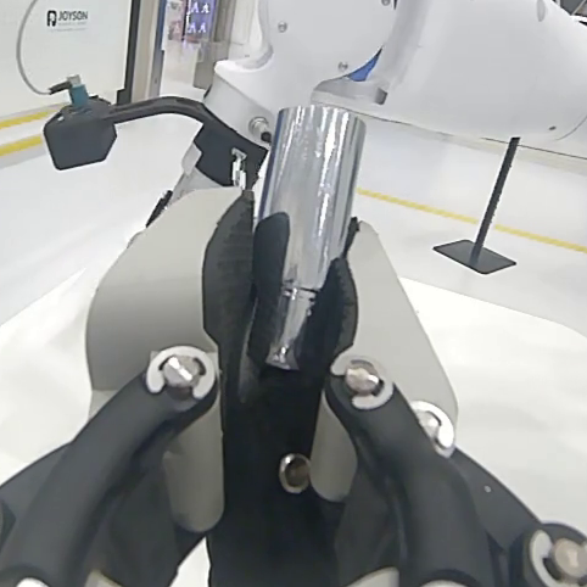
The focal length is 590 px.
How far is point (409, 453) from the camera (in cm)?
8.1
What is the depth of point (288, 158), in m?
0.120
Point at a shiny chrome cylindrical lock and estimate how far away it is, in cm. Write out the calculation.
Position in the image: (314, 160)
Edges: (281, 366), (322, 105)
Size in the image = sqrt((322 - 281)^2 + (366 - 105)^2) = 264 px
Physical size ≈ 5.3 cm
Distance from the camera = focal length * physical size / size in the image = 590 * 5.3 / 264 = 11.8 cm
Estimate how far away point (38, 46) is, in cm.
311.6
